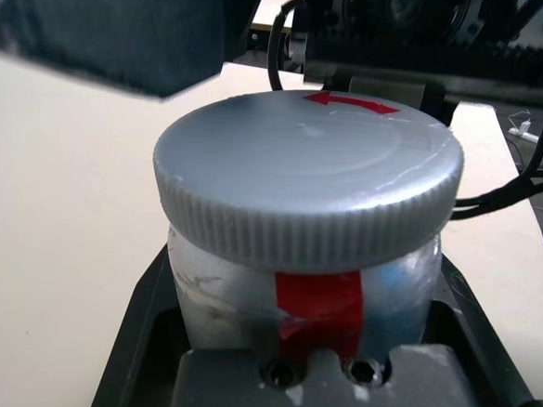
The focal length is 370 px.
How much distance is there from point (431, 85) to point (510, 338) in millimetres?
227

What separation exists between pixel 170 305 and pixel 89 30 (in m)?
0.059

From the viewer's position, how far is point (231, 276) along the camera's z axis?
0.214ft

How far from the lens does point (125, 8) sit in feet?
0.215

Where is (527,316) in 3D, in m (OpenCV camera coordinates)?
(0.192, 0.084, 0.276)

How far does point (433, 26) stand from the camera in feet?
0.351

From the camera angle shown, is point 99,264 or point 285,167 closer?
point 285,167

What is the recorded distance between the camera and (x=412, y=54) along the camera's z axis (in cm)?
11.1

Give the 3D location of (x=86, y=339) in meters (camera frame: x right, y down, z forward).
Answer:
(-0.109, 0.081, 0.213)

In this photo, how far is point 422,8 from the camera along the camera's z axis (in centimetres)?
10.6

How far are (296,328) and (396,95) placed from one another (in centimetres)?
8.7

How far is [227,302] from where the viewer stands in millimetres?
68

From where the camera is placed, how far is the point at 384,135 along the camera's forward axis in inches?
2.94

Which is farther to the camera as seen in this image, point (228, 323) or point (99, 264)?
point (99, 264)

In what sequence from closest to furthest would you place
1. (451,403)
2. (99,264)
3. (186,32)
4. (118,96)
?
(451,403)
(186,32)
(99,264)
(118,96)

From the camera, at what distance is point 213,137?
76 mm

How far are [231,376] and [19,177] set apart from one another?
35.9cm

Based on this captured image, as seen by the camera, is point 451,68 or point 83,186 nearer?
point 451,68

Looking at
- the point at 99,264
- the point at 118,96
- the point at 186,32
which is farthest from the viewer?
the point at 118,96

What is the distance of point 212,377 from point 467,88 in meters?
0.105

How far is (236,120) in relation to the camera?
0.274 feet

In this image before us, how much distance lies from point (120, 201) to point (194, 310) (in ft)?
0.908

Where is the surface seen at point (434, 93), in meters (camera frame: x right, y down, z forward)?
(0.051, -0.034, 0.114)
